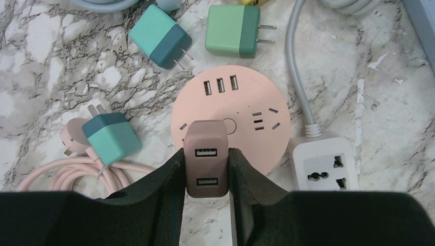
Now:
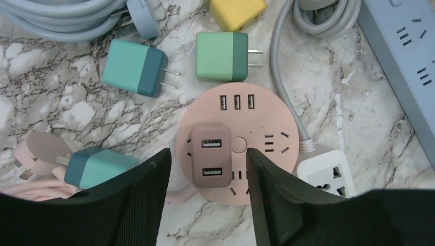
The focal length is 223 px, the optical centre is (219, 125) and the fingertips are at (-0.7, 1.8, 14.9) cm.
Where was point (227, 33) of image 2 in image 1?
[239, 6]
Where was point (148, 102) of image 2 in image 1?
[165, 72]
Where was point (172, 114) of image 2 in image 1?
[184, 84]
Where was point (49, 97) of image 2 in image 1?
[89, 60]
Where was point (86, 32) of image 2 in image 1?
[118, 3]
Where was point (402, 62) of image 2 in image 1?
out of view
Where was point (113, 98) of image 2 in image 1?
[136, 65]
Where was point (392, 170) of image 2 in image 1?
[421, 175]
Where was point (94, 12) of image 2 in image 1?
out of view
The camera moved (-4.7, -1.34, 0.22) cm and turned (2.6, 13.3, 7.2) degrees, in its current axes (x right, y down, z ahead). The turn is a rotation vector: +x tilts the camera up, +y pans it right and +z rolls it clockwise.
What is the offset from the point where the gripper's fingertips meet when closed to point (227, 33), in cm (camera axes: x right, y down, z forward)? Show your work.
Match in image 1: (239, 6)
Lens distortion: small
Corrected for the turn = (239, 6) rotated by (-2.6, -13.3, -7.2) degrees = (173, 19)
Parallax in x = 173 − 227 = -54 px
Pixels from centre = 173 − 219 = -46 px
Depth = (focal length × move right − pixels from centre × move ahead) / parallax = (223 × (-4.7) − (-46) × 0.22) / (-54) = (-1048.1 − (-10.12)) / (-54) = -1037.98 / (-54) = 19.2 cm
Right of the camera = (x − centre x) × depth / focal length = (227 − 219) × 19.2 / 223 = 0.7 cm
Down from the camera = (y − centre y) × depth / focal length = (33 − 125) × 19.2 / 223 = -7.9 cm
Offset = (right, down, depth) − fingertips = (0.7, -7.9, 19.2) − (-0.7, 1.8, 14.9) = (1.4, -9.7, 4.3) cm
Would the fingertips close on that exact spot? no
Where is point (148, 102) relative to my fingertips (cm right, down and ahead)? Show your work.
Match in image 1: (165, 72)
Lens distortion: small
Corrected for the turn = (165, 72) rotated by (-2.6, -13.3, -7.2) degrees = (100, 89)
Parallax in x = 100 − 148 = -48 px
Pixels from centre = 100 − 219 = -119 px
Depth = (focal length × move right − pixels from centre × move ahead) / parallax = (223 × (-4.7) − (-119) × 0.22) / (-48) = (-1048.1 − (-26.18)) / (-48) = -1021.92 / (-48) = 21.3 cm
Right of the camera = (x − centre x) × depth / focal length = (148 − 219) × 21.3 / 223 = -6.8 cm
Down from the camera = (y − centre y) × depth / focal length = (102 − 125) × 21.3 / 223 = -2.2 cm
Offset = (right, down, depth) − fingertips = (-6.8, -2.2, 21.3) − (-0.7, 1.8, 14.9) = (-6.1, -4.0, 6.4) cm
Would the fingertips close on that exact spot? no
